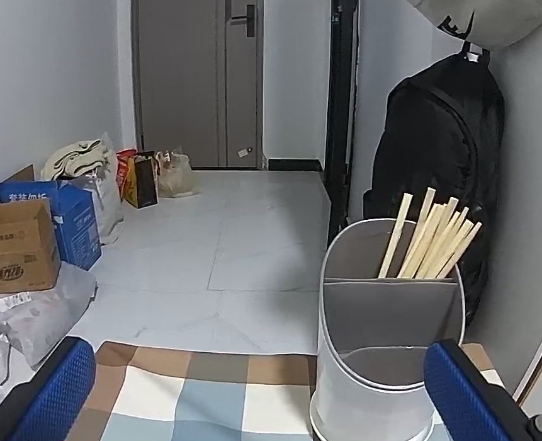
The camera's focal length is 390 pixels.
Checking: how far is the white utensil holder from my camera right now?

About 0.24 metres

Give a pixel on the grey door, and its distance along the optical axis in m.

199,26, 2.22 metres

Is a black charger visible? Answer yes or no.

No

